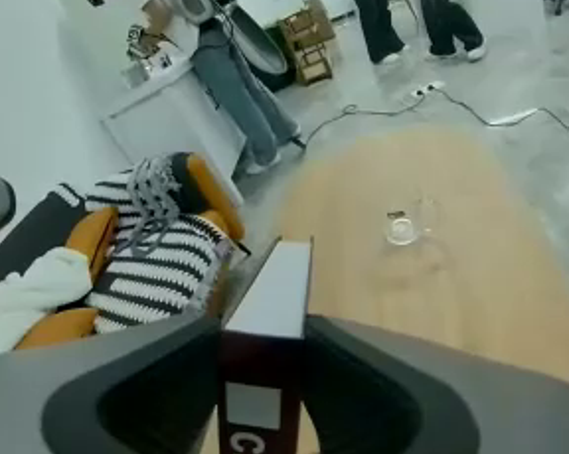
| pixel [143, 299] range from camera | 29.6 in. |
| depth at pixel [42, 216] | 36.6 in. |
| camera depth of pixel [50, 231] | 37.2 in. |
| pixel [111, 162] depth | 50.3 in. |
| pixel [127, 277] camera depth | 32.8 in. |
